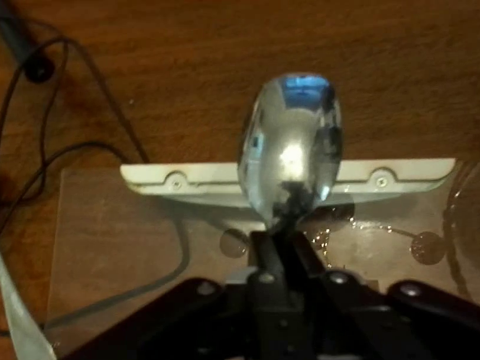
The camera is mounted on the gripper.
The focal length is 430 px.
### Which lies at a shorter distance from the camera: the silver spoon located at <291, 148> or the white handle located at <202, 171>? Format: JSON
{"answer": "silver spoon"}

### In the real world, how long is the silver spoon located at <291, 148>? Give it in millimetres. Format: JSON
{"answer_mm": 58}

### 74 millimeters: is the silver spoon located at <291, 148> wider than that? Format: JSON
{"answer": false}

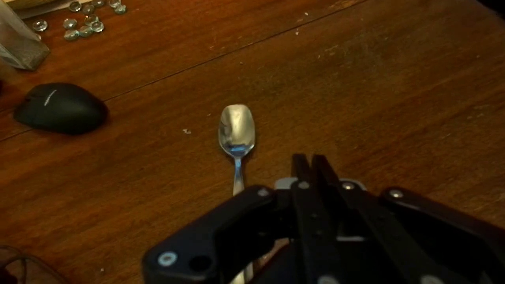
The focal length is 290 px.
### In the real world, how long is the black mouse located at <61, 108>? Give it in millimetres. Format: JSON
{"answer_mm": 96}

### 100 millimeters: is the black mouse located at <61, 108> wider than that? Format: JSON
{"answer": false}

